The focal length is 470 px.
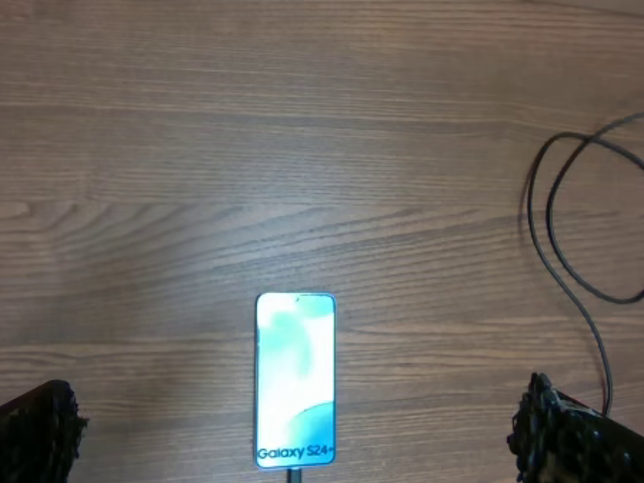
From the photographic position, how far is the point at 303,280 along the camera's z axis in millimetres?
451

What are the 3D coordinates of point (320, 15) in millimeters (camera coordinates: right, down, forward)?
(-2, -240, 491)

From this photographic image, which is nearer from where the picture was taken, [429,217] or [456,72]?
[429,217]

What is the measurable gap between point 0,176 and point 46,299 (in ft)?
0.375

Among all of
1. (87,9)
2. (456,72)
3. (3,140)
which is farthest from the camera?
(456,72)

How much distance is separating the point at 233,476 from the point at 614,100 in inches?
24.12

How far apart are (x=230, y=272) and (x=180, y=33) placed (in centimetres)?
23.9

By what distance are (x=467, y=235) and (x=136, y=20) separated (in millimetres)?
399

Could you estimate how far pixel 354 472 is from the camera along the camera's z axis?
443mm

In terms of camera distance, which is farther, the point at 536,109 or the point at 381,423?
the point at 536,109

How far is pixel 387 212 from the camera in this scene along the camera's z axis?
0.484 m

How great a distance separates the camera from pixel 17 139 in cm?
39.8

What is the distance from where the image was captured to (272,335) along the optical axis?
1.413 feet

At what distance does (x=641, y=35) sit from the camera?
61.1 cm

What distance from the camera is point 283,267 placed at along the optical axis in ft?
1.468

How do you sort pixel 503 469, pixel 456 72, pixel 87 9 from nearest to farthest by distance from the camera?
pixel 87 9, pixel 503 469, pixel 456 72

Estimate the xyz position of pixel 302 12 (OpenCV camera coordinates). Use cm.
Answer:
(-2.1, -24.0, 48.6)

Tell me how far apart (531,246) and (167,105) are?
1.361ft

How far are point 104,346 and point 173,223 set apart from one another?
4.85 inches

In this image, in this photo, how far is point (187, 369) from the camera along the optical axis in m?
0.413

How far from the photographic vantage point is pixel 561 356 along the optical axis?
0.520 m

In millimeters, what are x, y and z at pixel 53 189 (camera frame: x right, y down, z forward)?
(-238, -46, 401)

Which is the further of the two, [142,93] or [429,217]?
[429,217]
